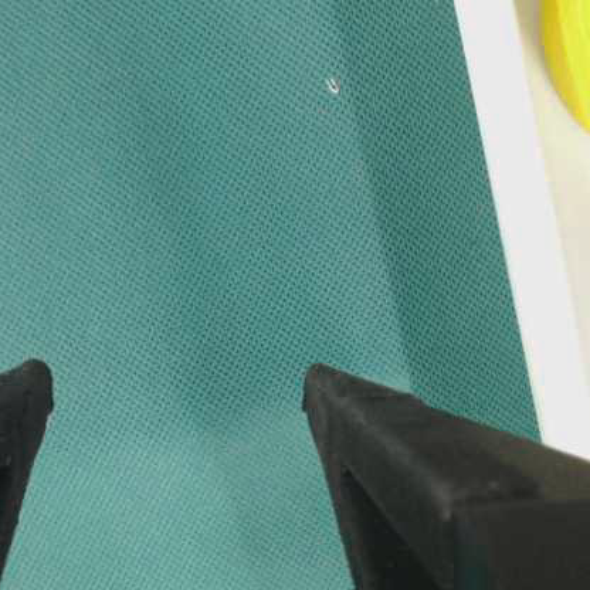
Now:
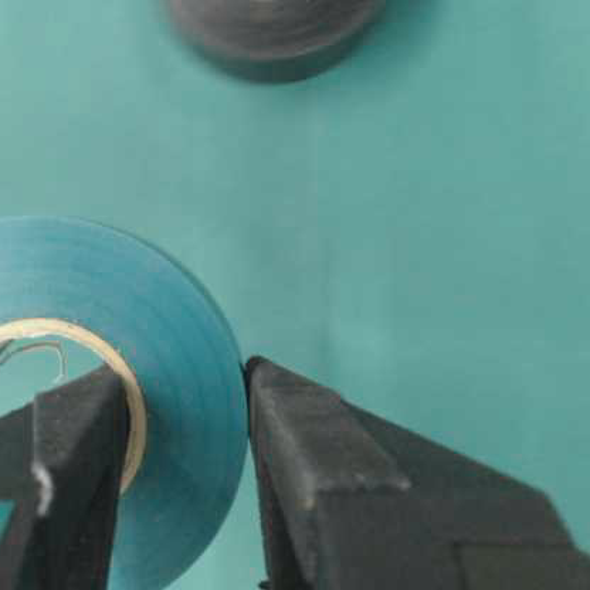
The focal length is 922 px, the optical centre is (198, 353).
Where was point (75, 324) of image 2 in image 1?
out of view
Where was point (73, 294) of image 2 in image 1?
out of view
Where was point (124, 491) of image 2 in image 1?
moved
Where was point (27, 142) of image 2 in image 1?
out of view
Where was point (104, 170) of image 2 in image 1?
out of view
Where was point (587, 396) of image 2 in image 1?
[232, 502]
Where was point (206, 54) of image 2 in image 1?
out of view
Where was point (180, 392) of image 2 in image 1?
out of view
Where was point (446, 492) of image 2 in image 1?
on the gripper
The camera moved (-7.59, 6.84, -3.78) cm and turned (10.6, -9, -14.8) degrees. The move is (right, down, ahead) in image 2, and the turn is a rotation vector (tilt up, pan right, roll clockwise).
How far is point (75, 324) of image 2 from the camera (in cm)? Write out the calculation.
In image 1: out of view, so can't triangulate
Estimated depth: about 14.2 cm
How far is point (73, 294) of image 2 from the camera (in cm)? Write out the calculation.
In image 1: out of view, so can't triangulate
Estimated depth: about 14.2 cm
